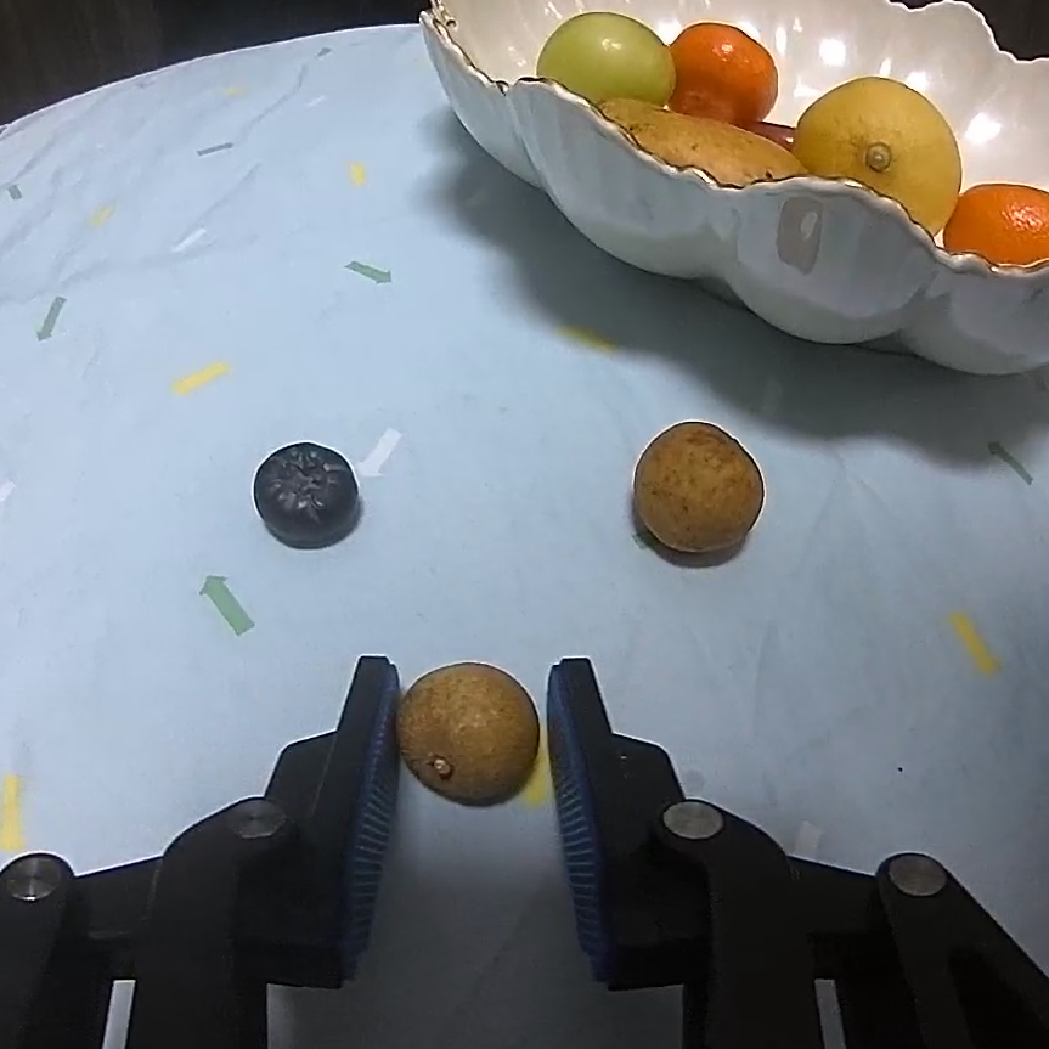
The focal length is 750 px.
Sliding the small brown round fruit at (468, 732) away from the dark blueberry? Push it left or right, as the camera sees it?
right
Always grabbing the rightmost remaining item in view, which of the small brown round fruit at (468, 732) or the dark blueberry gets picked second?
the dark blueberry
